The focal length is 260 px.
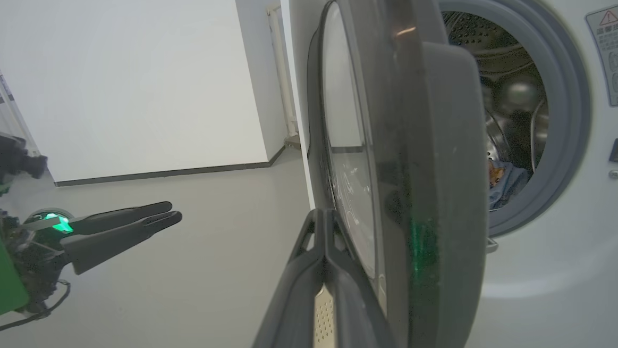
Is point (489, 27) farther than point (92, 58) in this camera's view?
No

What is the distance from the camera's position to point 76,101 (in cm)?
165.0

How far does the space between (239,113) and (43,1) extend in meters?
1.258

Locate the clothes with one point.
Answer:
[504,182]

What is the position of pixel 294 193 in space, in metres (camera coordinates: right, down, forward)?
(-0.065, 0.095, 1.213)

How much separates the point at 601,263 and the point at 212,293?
0.779m

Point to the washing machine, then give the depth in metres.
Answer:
[560,280], 0.257 metres

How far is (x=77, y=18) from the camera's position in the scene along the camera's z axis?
143.3 cm

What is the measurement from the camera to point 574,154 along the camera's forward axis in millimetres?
225

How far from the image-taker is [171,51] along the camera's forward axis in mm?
1460

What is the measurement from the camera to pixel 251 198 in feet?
4.133

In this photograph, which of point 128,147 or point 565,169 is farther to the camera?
point 128,147

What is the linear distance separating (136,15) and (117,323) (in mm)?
1515

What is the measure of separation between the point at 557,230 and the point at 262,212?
3.205ft

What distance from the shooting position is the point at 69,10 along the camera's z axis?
141.5cm

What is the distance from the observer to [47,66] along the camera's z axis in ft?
5.113

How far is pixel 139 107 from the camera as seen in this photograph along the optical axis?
1611mm

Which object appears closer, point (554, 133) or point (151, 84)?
point (554, 133)

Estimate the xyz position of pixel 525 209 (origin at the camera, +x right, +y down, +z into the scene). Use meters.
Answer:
(0.240, 0.039, 0.276)
